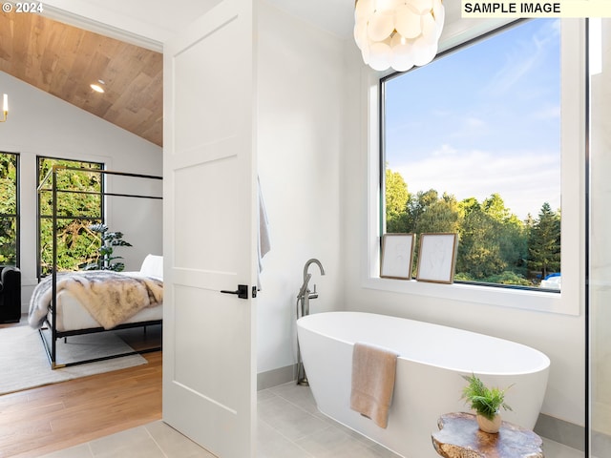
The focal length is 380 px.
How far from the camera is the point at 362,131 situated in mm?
3414

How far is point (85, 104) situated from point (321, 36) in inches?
175

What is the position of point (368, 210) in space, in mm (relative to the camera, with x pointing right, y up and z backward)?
(555, 165, -3375)

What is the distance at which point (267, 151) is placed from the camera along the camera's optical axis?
3.03 metres

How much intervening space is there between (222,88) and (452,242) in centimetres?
200

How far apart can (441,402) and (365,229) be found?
180cm

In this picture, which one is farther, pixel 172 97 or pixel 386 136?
pixel 386 136

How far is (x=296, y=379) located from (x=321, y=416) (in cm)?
70

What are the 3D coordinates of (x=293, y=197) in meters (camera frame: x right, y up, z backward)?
(-0.10, 0.27, -3.21)

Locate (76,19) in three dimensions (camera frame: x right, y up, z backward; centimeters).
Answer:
(-132, 121, -219)

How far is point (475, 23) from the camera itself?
263 cm

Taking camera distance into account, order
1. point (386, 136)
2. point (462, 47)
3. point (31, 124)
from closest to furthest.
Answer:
point (462, 47) < point (386, 136) < point (31, 124)

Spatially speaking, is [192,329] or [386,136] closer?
[192,329]

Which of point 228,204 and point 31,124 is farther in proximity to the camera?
point 31,124

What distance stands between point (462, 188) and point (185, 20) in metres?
2.33

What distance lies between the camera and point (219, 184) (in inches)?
81.4

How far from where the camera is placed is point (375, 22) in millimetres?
1956

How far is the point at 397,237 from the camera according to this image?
10.8 ft

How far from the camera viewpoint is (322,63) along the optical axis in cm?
342

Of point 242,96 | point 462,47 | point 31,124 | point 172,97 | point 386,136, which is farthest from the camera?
point 31,124

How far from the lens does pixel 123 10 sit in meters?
2.31

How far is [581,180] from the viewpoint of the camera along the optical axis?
2.11m

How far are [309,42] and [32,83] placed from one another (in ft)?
15.7
